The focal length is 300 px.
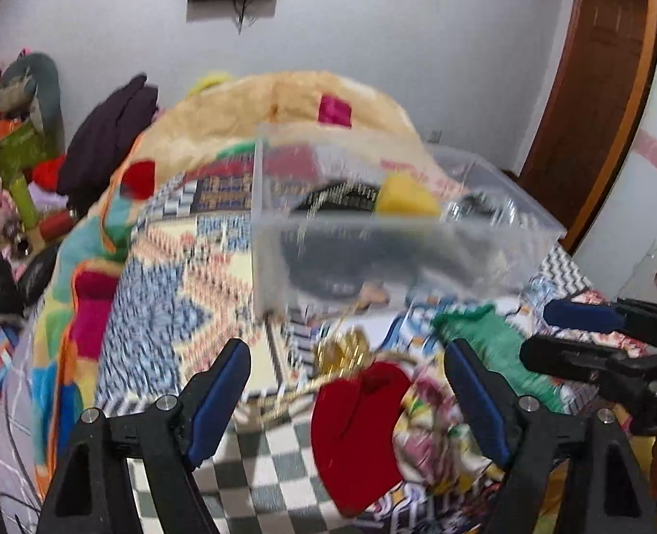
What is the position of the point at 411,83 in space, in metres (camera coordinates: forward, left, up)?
(1.388, -0.447, 1.031)

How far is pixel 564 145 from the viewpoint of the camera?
1.442 m

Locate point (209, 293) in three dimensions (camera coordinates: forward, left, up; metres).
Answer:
(0.197, 0.084, -0.018)

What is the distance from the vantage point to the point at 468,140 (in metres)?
1.737

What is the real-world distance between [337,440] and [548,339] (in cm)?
10.9

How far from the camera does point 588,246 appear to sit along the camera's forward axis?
0.951 meters

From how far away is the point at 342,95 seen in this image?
2.157 ft

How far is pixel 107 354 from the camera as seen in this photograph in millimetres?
145

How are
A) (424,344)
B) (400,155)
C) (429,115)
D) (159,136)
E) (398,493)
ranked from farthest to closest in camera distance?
(429,115), (159,136), (400,155), (424,344), (398,493)

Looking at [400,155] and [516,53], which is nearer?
[400,155]

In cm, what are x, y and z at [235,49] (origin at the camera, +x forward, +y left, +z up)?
(107.5, 45.9, 102.2)

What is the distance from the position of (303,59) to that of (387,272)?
144.2 cm

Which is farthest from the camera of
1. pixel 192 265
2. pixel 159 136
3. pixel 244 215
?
pixel 159 136

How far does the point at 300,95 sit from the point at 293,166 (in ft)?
1.473

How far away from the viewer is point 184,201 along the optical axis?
279 mm

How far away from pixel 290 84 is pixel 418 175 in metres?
0.491

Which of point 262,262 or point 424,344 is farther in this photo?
point 424,344

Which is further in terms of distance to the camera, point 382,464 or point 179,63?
point 179,63

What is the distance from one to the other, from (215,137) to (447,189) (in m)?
0.500

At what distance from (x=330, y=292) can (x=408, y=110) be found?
1678 millimetres

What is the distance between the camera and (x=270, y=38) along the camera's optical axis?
1080mm

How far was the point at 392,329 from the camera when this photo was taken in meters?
0.198

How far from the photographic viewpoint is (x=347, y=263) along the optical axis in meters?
0.174
